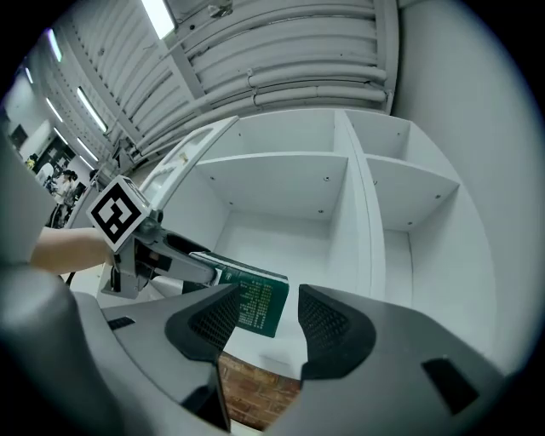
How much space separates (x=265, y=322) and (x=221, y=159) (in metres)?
0.349

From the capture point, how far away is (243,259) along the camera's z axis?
1.337 feet

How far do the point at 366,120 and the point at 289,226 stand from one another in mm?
484

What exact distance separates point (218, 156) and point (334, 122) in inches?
17.54

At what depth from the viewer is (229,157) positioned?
0.293 meters

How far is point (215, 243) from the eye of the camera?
457mm

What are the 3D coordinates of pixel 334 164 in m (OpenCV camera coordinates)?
(0.124, -0.106, 0.231)

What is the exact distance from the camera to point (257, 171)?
0.302 m

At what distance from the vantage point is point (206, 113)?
100.2 centimetres

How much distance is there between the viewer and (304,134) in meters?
0.463

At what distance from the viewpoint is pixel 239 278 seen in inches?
6.23

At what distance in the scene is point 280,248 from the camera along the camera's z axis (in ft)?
1.307

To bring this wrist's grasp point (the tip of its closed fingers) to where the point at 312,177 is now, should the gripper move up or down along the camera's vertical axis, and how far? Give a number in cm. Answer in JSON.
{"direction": "up", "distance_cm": 14.4}

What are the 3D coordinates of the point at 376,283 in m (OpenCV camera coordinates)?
(0.110, 0.068, 0.104)

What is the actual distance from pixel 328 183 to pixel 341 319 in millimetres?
276

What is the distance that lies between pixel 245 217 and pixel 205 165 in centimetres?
23.4

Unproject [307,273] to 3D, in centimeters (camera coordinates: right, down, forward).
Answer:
(10.2, 15.9, 34.2)

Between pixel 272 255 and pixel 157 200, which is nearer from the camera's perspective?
pixel 157 200

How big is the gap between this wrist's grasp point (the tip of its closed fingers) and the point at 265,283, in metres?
0.057

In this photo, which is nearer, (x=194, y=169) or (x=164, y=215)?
(x=164, y=215)

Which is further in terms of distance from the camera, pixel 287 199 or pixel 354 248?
pixel 287 199

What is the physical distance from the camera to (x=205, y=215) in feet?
1.305

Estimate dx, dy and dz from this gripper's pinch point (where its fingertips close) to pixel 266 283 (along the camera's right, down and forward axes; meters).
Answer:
(0.000, 0.031, 0.047)

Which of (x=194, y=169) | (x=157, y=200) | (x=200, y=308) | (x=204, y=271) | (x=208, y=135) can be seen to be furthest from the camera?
(x=208, y=135)

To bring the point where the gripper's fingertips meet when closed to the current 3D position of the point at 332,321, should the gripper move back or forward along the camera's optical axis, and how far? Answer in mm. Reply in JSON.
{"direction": "back", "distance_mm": 47}

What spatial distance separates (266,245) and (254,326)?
27.3 cm

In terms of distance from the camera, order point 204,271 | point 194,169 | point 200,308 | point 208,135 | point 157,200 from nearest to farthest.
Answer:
point 200,308
point 204,271
point 157,200
point 194,169
point 208,135
